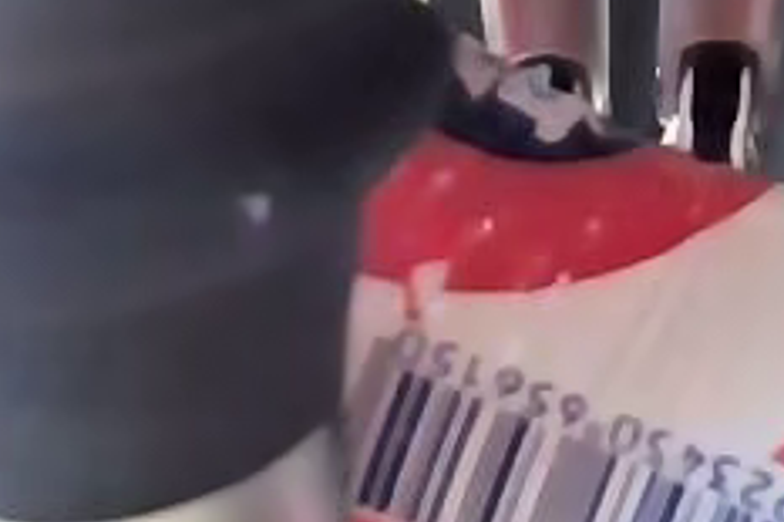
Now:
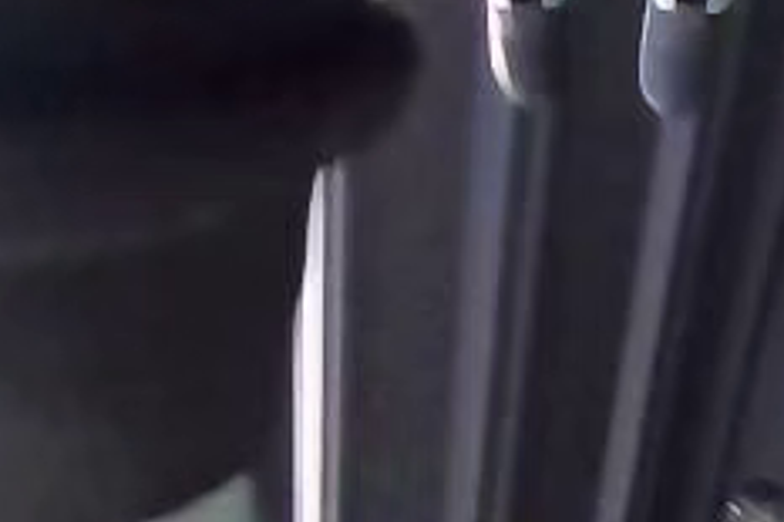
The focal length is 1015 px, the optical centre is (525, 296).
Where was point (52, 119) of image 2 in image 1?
on the gripper
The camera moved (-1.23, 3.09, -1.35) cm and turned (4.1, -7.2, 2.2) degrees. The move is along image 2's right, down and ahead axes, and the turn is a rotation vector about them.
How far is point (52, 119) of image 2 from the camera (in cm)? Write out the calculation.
Same point in image 1: it moves with the camera, so can't triangulate
Depth ≈ 5.1 cm
